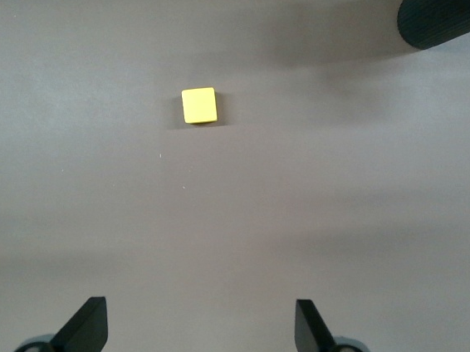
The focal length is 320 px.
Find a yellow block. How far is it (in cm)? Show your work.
Position in the image: (198, 100)
Edges: (197, 88), (201, 122)
Size in the image = √((201 - 197)² + (122 - 88)²) = 34 px
True size ≈ 5.1 cm
Depth = focal length × true size / size in the image = 320 × 5.1 / 34 = 48.0 cm
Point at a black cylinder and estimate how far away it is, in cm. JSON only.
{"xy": [434, 17], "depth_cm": 42.3}
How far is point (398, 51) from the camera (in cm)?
52.4
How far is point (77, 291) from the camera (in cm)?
59.7
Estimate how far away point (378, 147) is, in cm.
55.1
